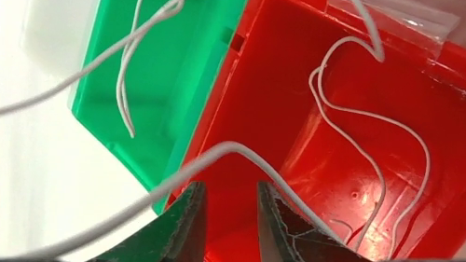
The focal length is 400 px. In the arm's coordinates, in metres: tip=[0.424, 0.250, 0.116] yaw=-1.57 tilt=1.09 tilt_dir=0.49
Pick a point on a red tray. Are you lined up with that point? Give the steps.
Red tray: at (440, 98)
Going straight down, the gripper lands at: (351, 173)
Offset right in the image ≈ 0.047 m
Offset up in the image ≈ 0.038 m
Image right, in the arm's axes = (cos(yaw), sin(yaw)) = (cos(-1.57), sin(-1.57)) = (0.001, -1.000)
Image up, in the arm's axes = (-sin(yaw), cos(yaw)) = (1.000, 0.001)
Move = offset right × image right + offset up × image up = 0.047 × (0.001, -1.000) + 0.038 × (1.000, 0.001) = (0.038, -0.047) m
Target = tip + move = (0.424, 0.250) + (0.038, -0.047) = (0.462, 0.203) m
Distance to move = √(0.038² + (-0.047)²) = 0.060 m
Lined up (within 0.02 m)? 0.060 ≥ 0.02, so no
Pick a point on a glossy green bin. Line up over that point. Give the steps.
Glossy green bin: at (173, 66)
Going straight down, the gripper lands at: (351, 173)
Offset right in the image ≈ -0.145 m
Offset up in the image ≈ 0.077 m
Image right, in the arm's axes = (cos(yaw), sin(yaw)) = (cos(-1.57), sin(-1.57)) = (0.001, -1.000)
Image up, in the arm's axes = (-sin(yaw), cos(yaw)) = (1.000, 0.001)
Move = offset right × image right + offset up × image up = -0.145 × (0.001, -1.000) + 0.077 × (1.000, 0.001) = (0.077, 0.145) m
Target = tip + move = (0.424, 0.250) + (0.077, 0.145) = (0.501, 0.395) m
Distance to move = √(0.077² + 0.145²) = 0.164 m
Already lined up (within 0.02 m)? 0.164 ≥ 0.02, so no
